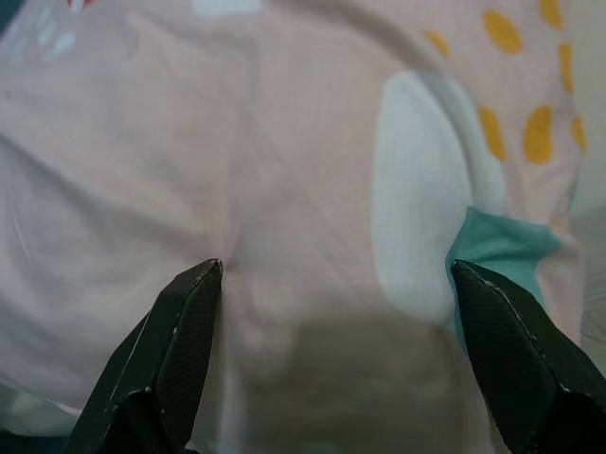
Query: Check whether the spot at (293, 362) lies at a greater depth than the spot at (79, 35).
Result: No
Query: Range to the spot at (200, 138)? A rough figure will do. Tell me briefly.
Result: Looks like 0.12 m.
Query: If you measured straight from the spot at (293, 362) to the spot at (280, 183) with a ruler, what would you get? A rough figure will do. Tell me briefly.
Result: It's about 0.05 m.
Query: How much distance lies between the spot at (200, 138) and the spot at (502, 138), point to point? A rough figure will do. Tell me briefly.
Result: Just about 0.09 m.
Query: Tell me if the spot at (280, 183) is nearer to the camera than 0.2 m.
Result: Yes
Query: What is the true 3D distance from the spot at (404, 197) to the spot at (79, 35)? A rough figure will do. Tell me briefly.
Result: Just about 0.13 m.
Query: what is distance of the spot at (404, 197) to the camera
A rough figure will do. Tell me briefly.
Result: 0.10 m, roughly.
